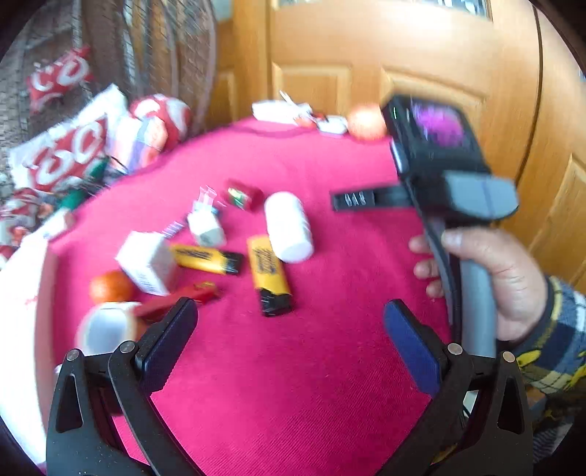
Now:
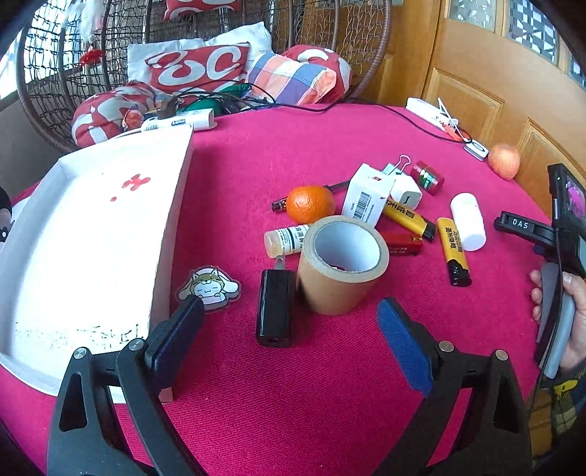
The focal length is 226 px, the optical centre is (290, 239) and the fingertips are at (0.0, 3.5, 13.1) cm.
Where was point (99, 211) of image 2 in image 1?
[10, 331]
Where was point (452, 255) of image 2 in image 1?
[261, 283]
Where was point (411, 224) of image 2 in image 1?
[209, 266]
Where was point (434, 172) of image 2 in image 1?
[246, 187]
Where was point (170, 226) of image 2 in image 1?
[39, 336]
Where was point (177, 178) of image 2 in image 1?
[38, 291]
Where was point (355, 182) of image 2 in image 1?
[121, 262]
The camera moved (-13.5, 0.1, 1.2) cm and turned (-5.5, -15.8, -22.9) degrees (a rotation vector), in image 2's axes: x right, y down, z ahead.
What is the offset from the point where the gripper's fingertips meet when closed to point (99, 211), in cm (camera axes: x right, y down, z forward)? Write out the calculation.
Same point in image 1: (10, 331)
Lens distortion: too large to triangulate
Estimated depth ≈ 18.9 cm
Right of the camera ≈ -21.8 cm
Down from the camera ≈ -3.2 cm
From the fingertips = (right, down, depth) - fingertips = (-21.8, -3.2, 18.9) - (0.0, 3.5, 13.1) = (-21.8, -6.7, 5.8) cm
Would closing now pinch that exact spot? no
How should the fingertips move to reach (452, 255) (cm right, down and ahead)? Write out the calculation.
Same point in image 1: (261, 283)
Lens distortion: too large to triangulate
Estimated depth ≈ 17.0 cm
Right of the camera ≈ 15.1 cm
Down from the camera ≈ 1.5 cm
From the fingertips = (right, down, depth) - fingertips = (15.1, 1.5, 17.0) - (0.0, 3.5, 13.1) = (15.1, -2.0, 3.9) cm
Would closing now pinch that exact spot? no
